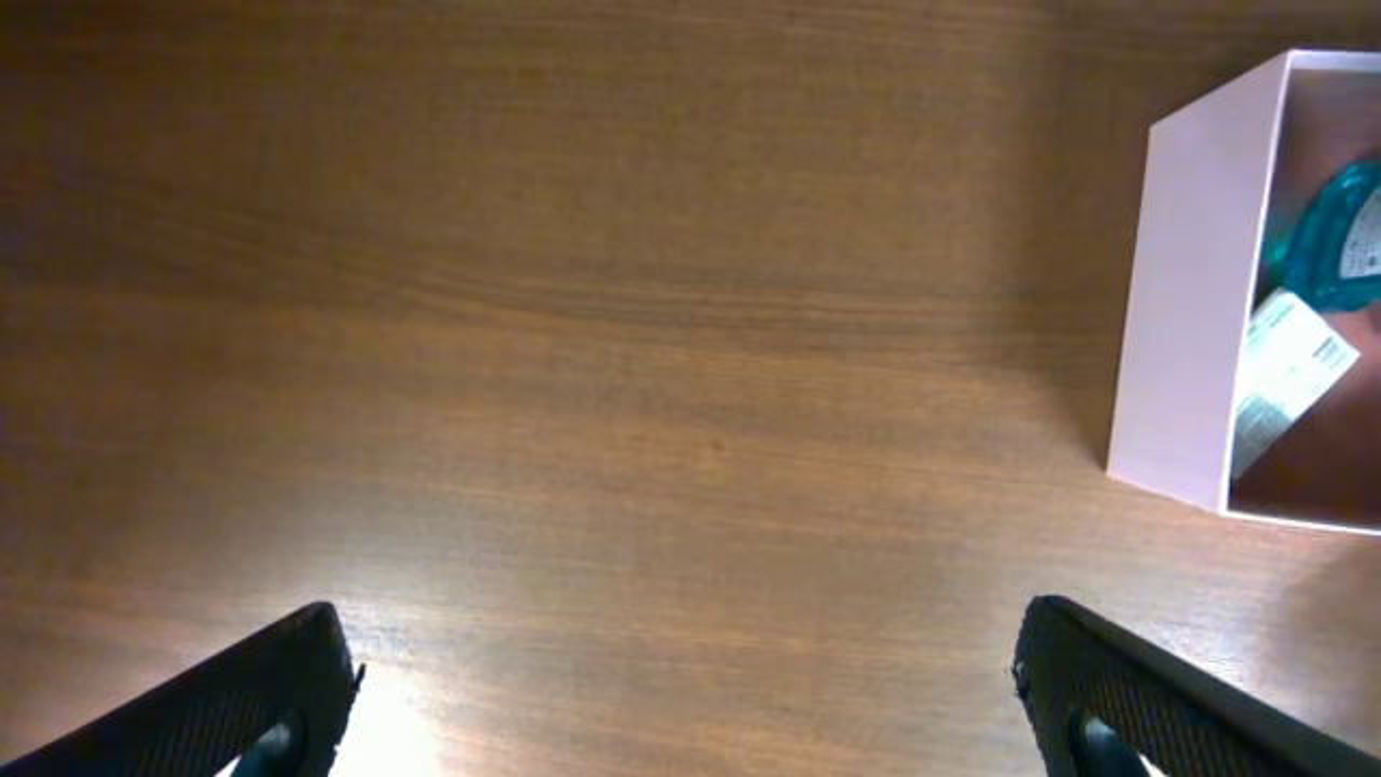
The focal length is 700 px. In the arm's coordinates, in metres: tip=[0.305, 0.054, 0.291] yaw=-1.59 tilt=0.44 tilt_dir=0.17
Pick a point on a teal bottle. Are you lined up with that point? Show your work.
Teal bottle: at (1325, 266)
Where the gripper would land: (738, 438)
Offset right in the picture ≈ 0.286 m
Offset up in the picture ≈ 0.092 m
Picture right, in the arm's axes = (cos(yaw), sin(yaw)) = (cos(-1.59), sin(-1.59)) = (-0.019, -1.000)
Picture up, in the arm's axes = (-sin(yaw), cos(yaw)) = (1.000, -0.019)
Move = offset right · picture right + offset up · picture up = 0.286 · (-0.019, -1.000) + 0.092 · (1.000, -0.019) = (0.087, -0.288) m
Goal = tip + move = (0.305, 0.054) + (0.087, -0.288) = (0.392, -0.234) m
Length of the move = √(0.087² + (-0.288)²) = 0.301 m
Lined up (within 0.02 m)? 0.301 ≥ 0.02, so no
